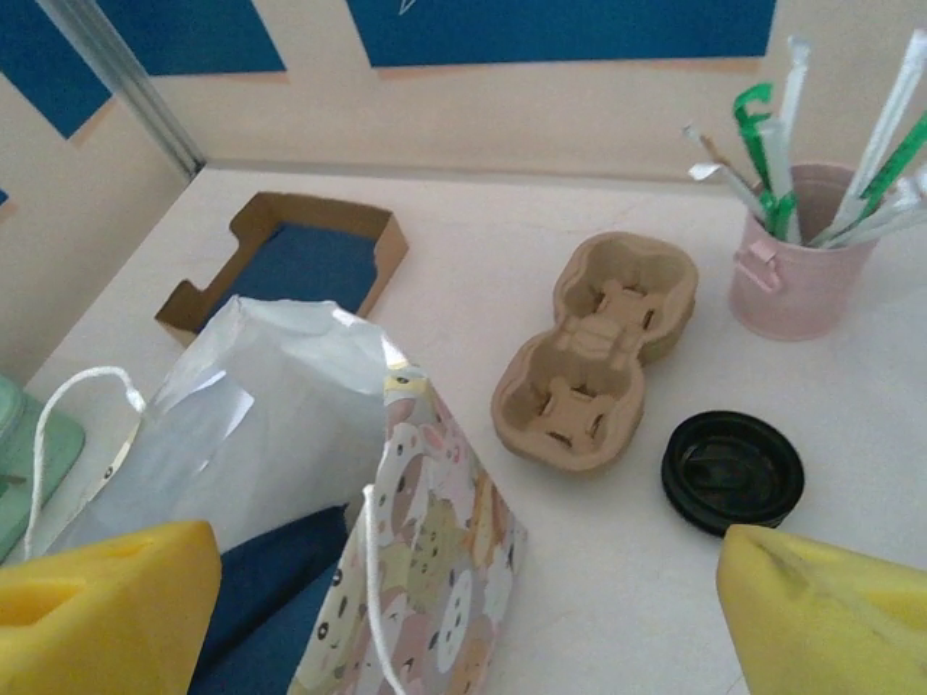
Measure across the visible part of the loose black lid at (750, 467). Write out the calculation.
Real span ~ 9.4 cm
Endpoints: (663, 482), (800, 459)
Span in pixels = sqrt((800 - 663)**2 + (482 - 459)**2) = 139 px
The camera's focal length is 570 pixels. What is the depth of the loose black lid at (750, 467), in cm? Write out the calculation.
Depth = focal length * real span / span in pixels = 570 * 9.4 / 139 = 38.5 cm
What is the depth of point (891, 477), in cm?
40.9
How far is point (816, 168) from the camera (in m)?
0.446
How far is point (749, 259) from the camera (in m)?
0.448
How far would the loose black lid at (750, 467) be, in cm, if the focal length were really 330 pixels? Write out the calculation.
Depth = focal length * real span / span in pixels = 330 * 9.4 / 139 = 22.3 cm
